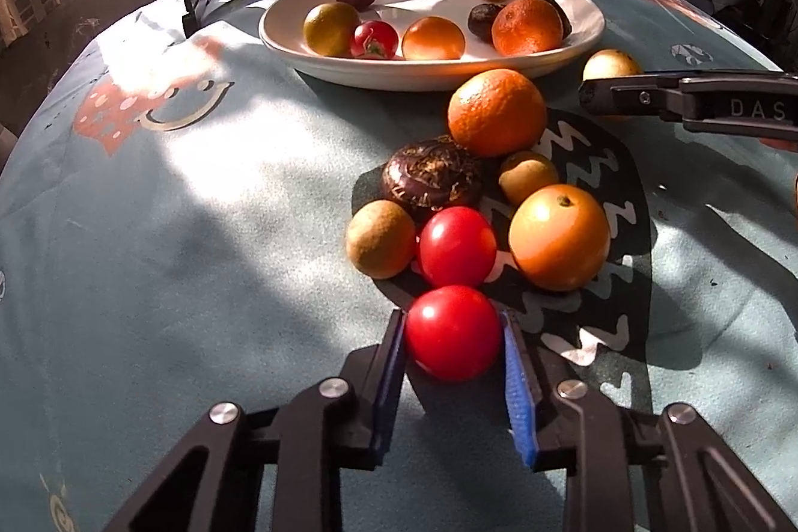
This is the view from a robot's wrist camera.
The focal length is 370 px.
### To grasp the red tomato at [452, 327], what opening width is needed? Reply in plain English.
It's about 29 millimeters across.

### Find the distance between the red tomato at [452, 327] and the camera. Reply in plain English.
Maybe 105 millimeters.

